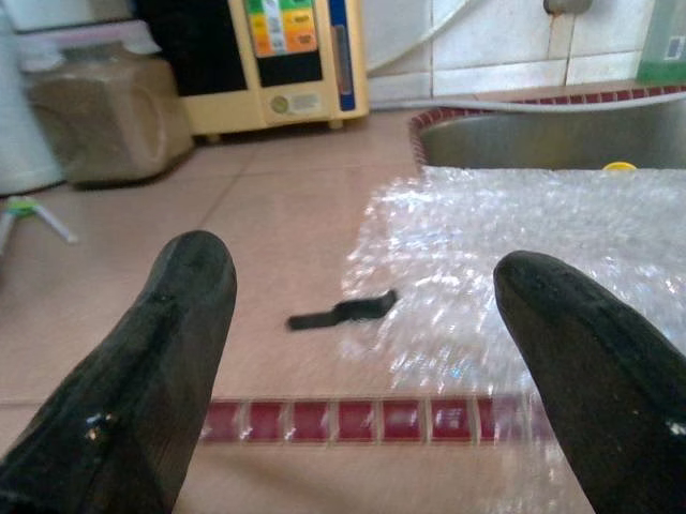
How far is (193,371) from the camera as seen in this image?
2.94 inches

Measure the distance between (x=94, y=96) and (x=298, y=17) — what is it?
22.0 centimetres

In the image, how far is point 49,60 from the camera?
38.8cm

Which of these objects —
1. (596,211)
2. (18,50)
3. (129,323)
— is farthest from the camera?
(18,50)

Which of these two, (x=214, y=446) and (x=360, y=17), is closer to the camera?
(x=214, y=446)

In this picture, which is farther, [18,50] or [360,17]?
[360,17]

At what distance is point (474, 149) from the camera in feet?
1.95

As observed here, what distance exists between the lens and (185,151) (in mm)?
498

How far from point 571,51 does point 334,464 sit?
0.67m

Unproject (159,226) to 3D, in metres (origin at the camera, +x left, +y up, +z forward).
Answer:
(0.160, 0.026, 0.366)

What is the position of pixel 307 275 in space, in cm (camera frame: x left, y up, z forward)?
(2.6, -1.2, 27.7)

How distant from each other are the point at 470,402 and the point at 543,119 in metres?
0.51

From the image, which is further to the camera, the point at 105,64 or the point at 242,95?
the point at 242,95

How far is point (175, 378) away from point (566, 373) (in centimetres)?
6.8

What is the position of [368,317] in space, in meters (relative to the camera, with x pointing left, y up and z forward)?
(-0.011, -0.032, 0.225)

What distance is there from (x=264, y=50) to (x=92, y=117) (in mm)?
189

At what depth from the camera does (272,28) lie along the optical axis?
0.46 m

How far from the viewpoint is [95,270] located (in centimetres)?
31.4

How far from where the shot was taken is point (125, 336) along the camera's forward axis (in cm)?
6.5

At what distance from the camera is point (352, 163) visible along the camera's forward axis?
44.8cm

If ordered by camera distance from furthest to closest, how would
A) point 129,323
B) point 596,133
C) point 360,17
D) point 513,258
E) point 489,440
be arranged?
point 596,133
point 360,17
point 489,440
point 513,258
point 129,323

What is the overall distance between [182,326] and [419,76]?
0.65 metres

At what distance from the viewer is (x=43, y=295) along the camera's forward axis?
0.29 meters
